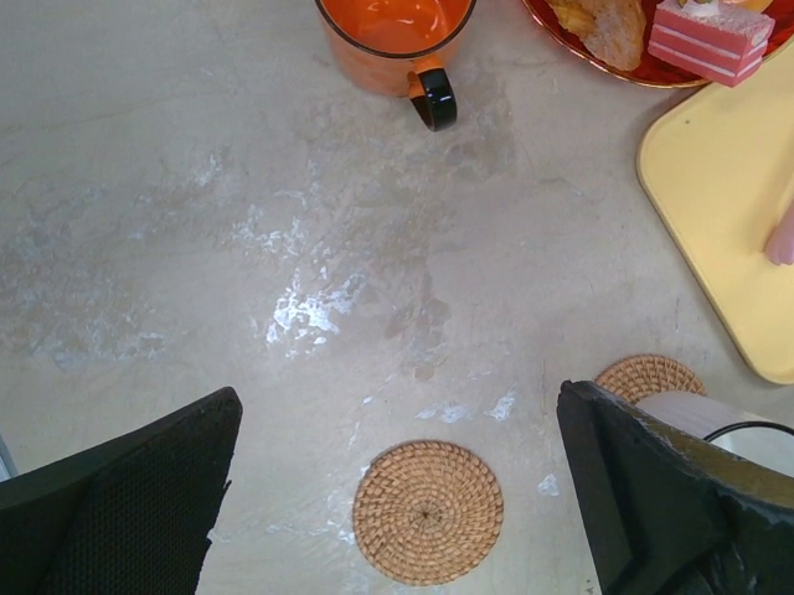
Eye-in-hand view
(1) Robot, how far are your fingertips from the orange mug? [meters] No need to be exact.
Solution: 0.29 metres
(2) Check whether the pink layered cake slice lies right of the TCP.
Solution: Yes
(3) Along the gripper's forward direction, how far do the fingertips have left to the round brown coaster at (429, 507)? [meters] No need to be exact.
Solution: 0.07 metres
